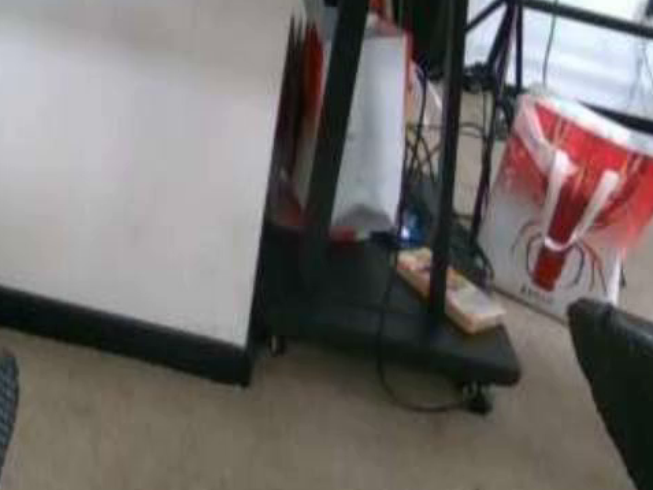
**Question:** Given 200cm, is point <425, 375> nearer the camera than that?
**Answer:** Yes

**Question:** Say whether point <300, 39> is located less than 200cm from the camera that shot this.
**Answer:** Yes

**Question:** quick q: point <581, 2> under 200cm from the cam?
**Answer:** No

